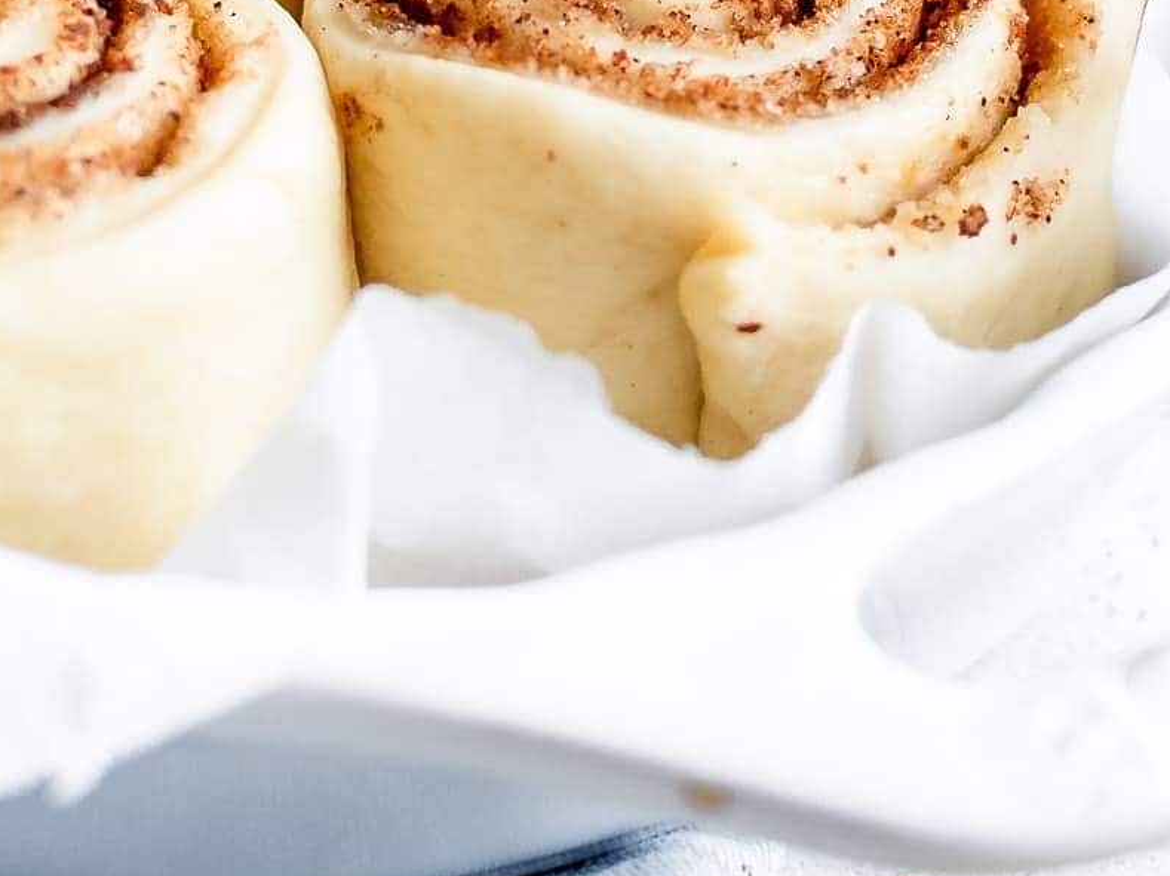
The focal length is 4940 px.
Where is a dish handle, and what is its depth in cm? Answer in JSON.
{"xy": [1123, 727], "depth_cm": 38.5}
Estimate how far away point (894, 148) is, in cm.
44.0
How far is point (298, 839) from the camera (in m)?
0.411
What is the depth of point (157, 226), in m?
0.421
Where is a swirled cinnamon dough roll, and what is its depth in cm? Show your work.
Pixel: (733, 94)
Edge pixels: (340, 100), (1120, 94)
Size in the image = √((1120 - 340)² + (100 - 94)²) = 780 px
True size ≈ 7.0 cm
Depth = focal length × true size / size in the image = 4940 × 7.0 / 780 = 44.3 cm
